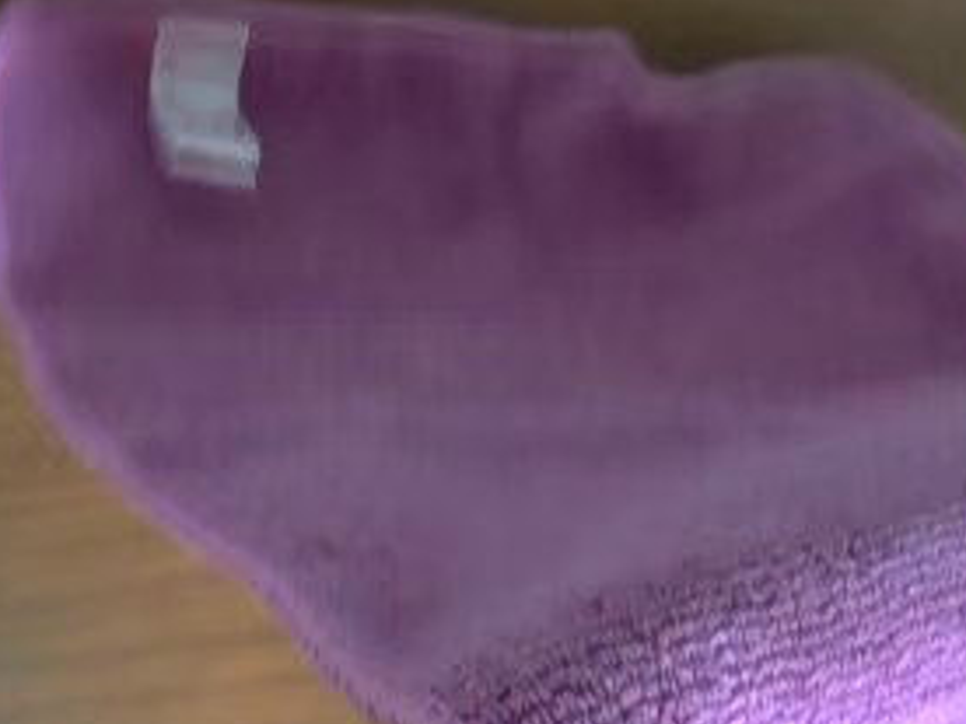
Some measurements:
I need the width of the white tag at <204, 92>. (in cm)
2.0 cm
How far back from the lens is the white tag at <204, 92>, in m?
0.258 m
